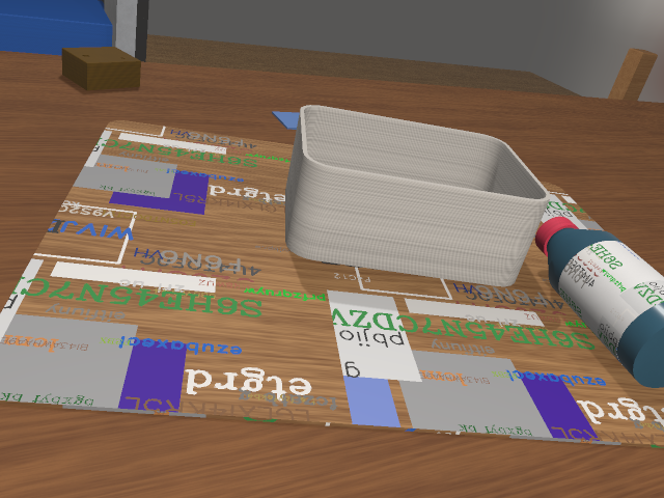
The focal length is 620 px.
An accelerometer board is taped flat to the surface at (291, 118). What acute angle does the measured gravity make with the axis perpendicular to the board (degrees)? 0
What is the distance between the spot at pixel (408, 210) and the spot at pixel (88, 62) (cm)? 39
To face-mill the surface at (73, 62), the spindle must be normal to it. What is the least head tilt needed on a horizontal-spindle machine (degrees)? 1
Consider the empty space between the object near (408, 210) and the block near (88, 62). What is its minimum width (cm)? 25
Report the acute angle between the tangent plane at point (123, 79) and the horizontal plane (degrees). 90
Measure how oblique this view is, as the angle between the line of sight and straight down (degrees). 61
